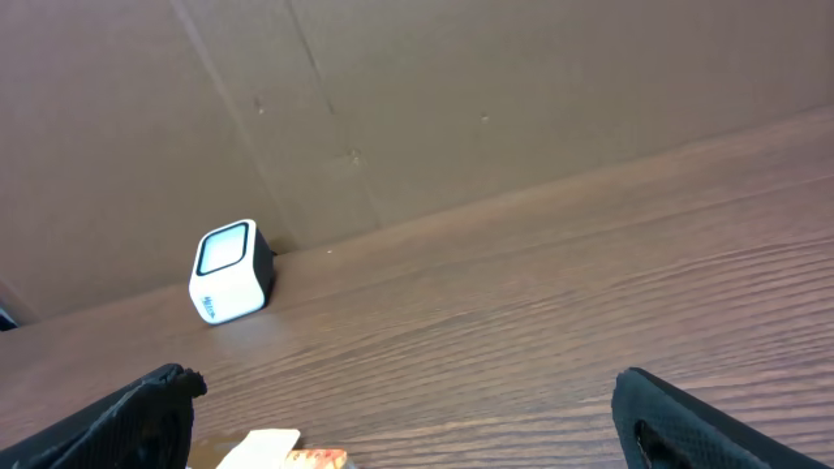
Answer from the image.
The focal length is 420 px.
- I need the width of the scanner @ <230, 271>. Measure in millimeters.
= 121
